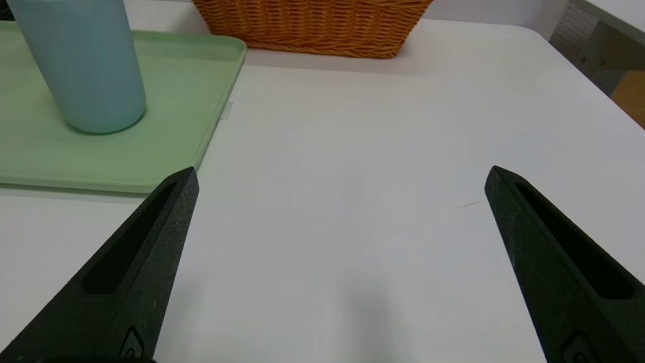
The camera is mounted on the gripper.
Q: how far apart point (305, 271) and point (48, 134)
(in millimeters)
A: Around 241 mm.
Q: What's the depth of point (66, 63) in this frame? (in millimeters)
A: Around 252 mm.
Q: Is point (456, 68) in front of point (48, 134), as seen from the camera?
A: No.
Q: Point (368, 289) is how far from point (456, 68)? (in millimeters)
A: Around 335 mm.
